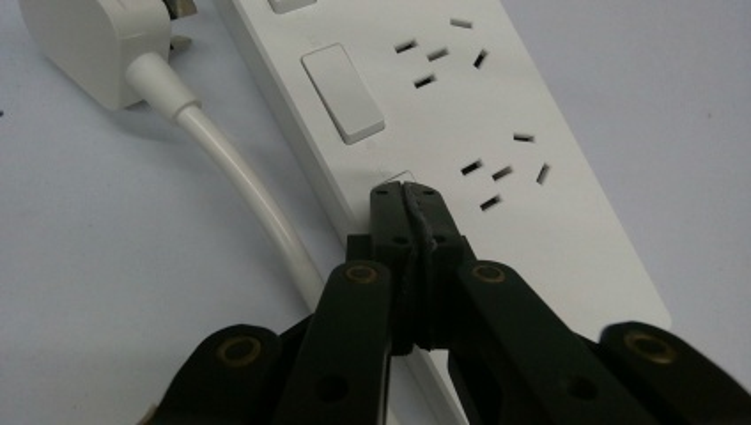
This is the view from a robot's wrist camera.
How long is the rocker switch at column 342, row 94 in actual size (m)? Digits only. 0.030
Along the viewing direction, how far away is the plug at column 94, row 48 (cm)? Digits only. 9.9
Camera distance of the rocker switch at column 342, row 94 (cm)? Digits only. 11.4
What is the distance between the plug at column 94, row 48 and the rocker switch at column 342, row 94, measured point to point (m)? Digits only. 0.065
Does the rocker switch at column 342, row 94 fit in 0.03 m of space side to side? yep
